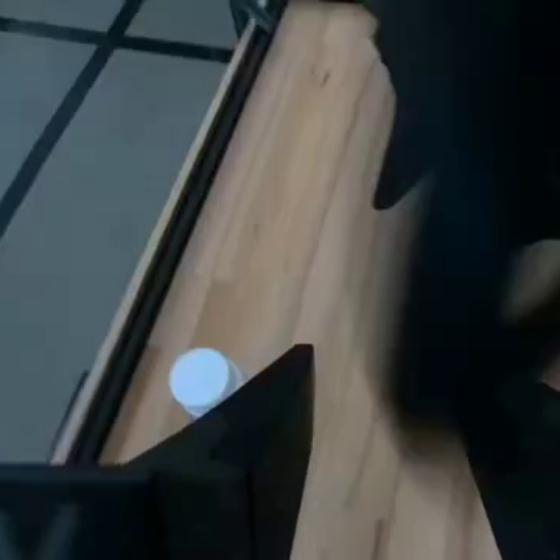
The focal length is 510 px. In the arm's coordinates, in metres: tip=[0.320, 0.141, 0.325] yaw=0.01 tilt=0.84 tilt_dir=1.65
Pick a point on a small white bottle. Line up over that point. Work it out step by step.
Small white bottle: pixel (207, 378)
Where the gripper would land: (397, 503)
Offset right in the picture ~ -0.132 m
Offset up in the picture ~ 0.076 m
Picture right, in the arm's axes = (cos(yaw), sin(yaw)) = (cos(0.01), sin(0.01)) = (1.000, 0.010)
Picture up, in the arm's axes = (-sin(yaw), cos(yaw)) = (-0.010, 1.000)
Move = offset right * picture right + offset up * picture up = -0.132 * (1.000, 0.010) + 0.076 * (-0.010, 1.000) = (-0.133, 0.075) m
New position = tip + move = (0.320, 0.141) + (-0.133, 0.075) = (0.187, 0.216) m
Length of the move = sqrt((-0.133)**2 + 0.075**2) = 0.153 m
Already lined up (within 0.02 m)? 0.153 >= 0.02, so no
